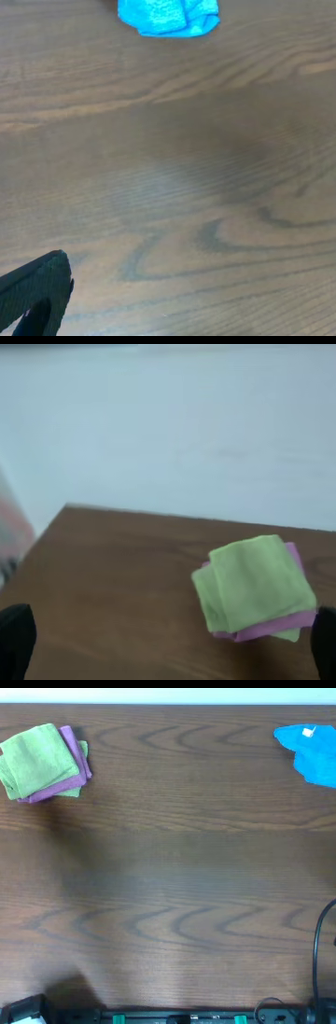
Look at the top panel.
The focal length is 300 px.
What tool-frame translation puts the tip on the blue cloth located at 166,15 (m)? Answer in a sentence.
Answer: The hand-frame displacement from the fingertips to the blue cloth located at 166,15 is 0.072 m left, 0.089 m up and 0.424 m forward.
